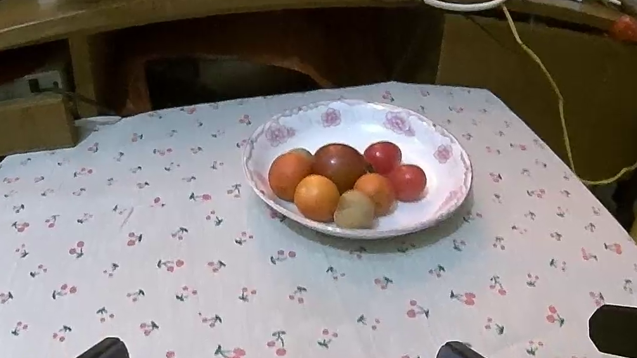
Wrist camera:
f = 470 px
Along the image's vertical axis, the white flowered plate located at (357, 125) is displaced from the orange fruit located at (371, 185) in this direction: up.
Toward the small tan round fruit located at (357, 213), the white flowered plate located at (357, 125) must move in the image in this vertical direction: down.
